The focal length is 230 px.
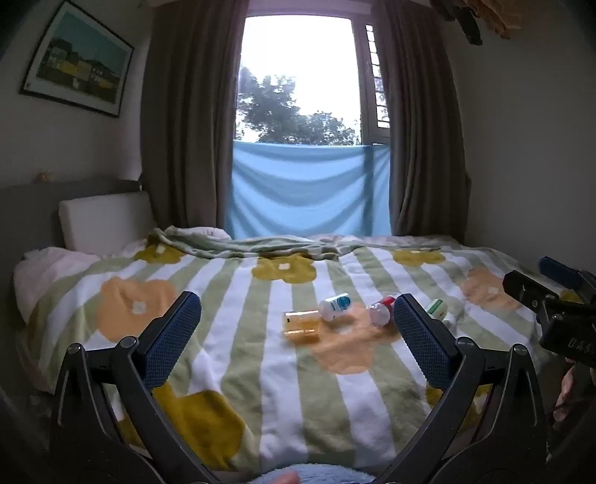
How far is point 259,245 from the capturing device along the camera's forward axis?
1010 mm

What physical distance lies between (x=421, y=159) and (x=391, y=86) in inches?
20.26

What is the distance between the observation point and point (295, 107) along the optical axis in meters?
1.370

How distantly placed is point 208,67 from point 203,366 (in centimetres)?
144.3

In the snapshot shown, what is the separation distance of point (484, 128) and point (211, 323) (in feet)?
5.479

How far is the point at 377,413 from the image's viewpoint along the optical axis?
0.867 feet

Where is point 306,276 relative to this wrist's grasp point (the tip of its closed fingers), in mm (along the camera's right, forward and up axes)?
(25, 681, -134)

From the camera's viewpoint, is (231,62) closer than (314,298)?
No

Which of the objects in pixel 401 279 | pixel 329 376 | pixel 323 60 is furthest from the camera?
pixel 323 60

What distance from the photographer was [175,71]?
40.61 inches

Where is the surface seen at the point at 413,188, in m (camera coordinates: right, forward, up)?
(0.694, 1.264, 0.244)

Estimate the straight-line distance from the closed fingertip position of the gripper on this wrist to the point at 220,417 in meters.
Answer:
0.309

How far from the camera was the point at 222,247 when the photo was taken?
97.6 centimetres

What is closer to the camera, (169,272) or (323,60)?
(169,272)

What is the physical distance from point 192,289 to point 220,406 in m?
0.447

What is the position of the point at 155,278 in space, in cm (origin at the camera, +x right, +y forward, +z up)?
(-46.2, 62.2, -15.9)

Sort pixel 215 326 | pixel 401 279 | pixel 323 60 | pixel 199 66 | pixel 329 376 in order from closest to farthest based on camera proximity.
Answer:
1. pixel 329 376
2. pixel 215 326
3. pixel 401 279
4. pixel 199 66
5. pixel 323 60

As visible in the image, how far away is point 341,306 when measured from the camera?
1.806ft

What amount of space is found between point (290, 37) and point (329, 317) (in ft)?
5.834

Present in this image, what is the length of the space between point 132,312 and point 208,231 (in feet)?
2.098

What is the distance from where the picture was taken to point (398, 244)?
3.722 ft

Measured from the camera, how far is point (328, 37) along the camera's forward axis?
127.0 cm

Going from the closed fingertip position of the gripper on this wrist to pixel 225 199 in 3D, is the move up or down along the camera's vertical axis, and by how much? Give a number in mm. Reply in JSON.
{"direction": "up", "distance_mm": 205}

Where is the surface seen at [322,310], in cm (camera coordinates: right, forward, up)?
(6.0, 56.1, -21.0)

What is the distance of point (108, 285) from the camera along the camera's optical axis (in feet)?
1.521

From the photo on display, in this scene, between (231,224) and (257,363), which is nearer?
(257,363)

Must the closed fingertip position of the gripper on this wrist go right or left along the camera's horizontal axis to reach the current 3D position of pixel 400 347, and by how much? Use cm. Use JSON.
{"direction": "right", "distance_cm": 22.1}
